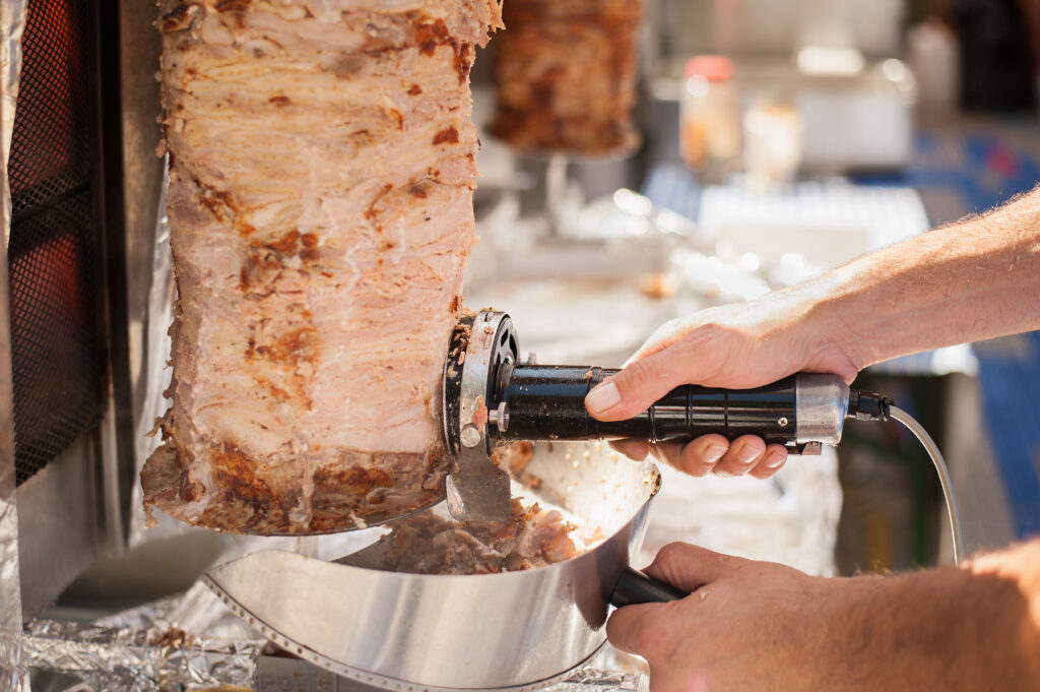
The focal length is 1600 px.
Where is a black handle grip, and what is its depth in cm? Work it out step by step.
Position in the image: (660, 422)
Endpoints: (492, 400), (795, 418)
Size in the image = √((795 − 492)² + (418 − 400)²) = 304 px
Real size ≈ 15.3 cm
Depth = focal length × real size / size in the image = 1600 × 15.3 / 304 = 80.5 cm
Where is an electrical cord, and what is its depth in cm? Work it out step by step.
Position in the image: (886, 413)
Endpoints: (855, 389), (963, 558)
Size in the image = √((963 − 855)² + (558 − 389)²) = 201 px
Real size ≈ 10.3 cm
Depth = focal length × real size / size in the image = 1600 × 10.3 / 201 = 82.0 cm
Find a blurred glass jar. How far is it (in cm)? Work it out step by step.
Position in the image: (709, 118)
Endpoints: (707, 55), (712, 181)
Size in the image = √((712 − 707)² + (181 − 55)²) = 126 px
Real size ≈ 20.0 cm
Depth = focal length × real size / size in the image = 1600 × 20.0 / 126 = 254.0 cm
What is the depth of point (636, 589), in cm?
79.5
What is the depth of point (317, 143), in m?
0.74
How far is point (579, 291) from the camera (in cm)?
166.7
